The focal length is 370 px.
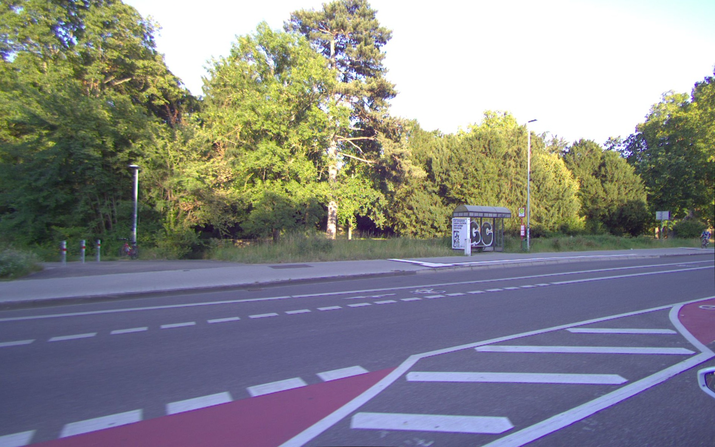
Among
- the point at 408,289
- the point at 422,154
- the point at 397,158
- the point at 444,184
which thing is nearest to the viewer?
the point at 408,289

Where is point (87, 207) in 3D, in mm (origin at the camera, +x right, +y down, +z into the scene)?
(-14258, -945, 19193)

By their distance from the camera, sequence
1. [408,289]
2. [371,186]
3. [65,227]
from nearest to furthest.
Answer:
1. [408,289]
2. [65,227]
3. [371,186]

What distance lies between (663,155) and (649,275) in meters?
67.0

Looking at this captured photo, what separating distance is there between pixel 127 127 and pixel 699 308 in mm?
24228

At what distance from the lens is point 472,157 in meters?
49.8

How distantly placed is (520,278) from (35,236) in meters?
24.8

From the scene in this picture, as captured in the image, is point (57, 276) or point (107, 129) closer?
point (57, 276)

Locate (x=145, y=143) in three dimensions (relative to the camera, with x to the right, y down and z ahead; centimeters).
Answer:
(-1133, -415, 1930)

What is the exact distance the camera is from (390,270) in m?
13.4

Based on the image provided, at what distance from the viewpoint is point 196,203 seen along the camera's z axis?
21.6 metres

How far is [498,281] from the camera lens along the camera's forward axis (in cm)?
1055

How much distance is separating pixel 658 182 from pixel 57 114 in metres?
82.0

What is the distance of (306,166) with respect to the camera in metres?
25.4

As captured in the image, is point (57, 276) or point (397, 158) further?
point (397, 158)

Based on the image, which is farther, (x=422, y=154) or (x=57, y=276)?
(x=422, y=154)

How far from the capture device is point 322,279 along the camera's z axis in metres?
11.8

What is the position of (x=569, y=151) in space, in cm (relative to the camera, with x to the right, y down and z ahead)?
(3398, -1168, 5960)

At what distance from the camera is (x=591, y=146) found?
5887 cm

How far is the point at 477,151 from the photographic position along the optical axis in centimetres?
5116

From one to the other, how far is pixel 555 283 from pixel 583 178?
5732 centimetres

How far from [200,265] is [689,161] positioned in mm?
90198

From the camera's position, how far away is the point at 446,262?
15.2 m
